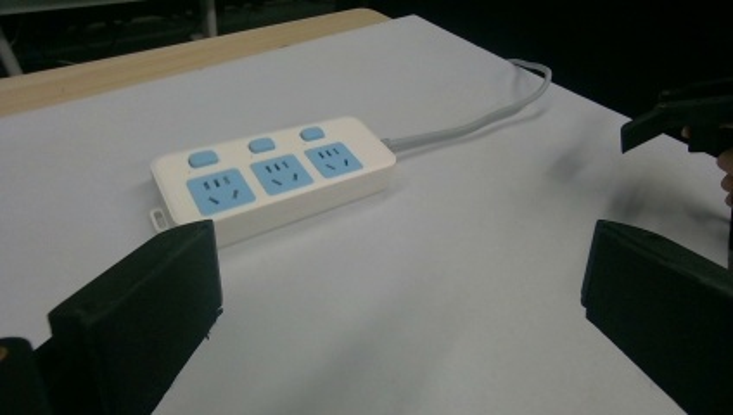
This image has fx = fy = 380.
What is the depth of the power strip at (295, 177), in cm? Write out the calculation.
Real size ≈ 16.4 cm
Edge pixels: (167, 206), (394, 156)
Size in pixels = √((394 - 167)² + (206 - 156)²) = 232 px
Distance from the camera = focal length · real size / size in pixels = 380 · 16.4 / 232 = 26.9 cm
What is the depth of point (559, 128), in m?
0.443
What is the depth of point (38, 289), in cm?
20.4
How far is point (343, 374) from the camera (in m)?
0.204
